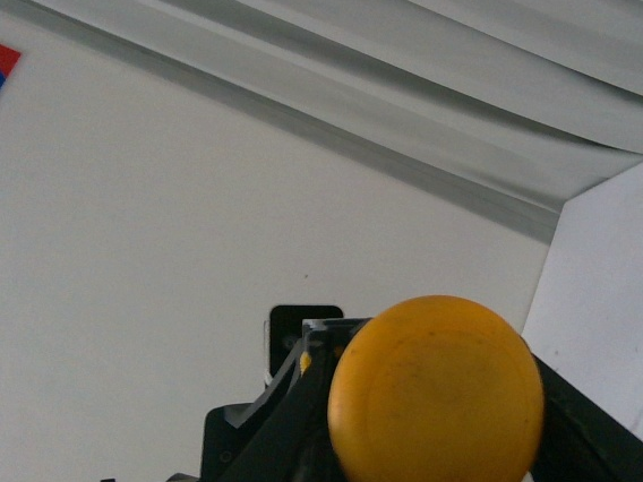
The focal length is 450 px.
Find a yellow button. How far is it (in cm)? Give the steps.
Location: (436, 406)
Edges: (328, 407), (542, 407)
Size in pixels = 542 - 328 = 214 px
True size ~ 3.6 cm
Depth = focal length * true size / size in pixels = 450 * 3.6 / 214 = 7.6 cm
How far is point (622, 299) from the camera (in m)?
0.58
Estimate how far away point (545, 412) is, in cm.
7.7
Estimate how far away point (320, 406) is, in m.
0.08
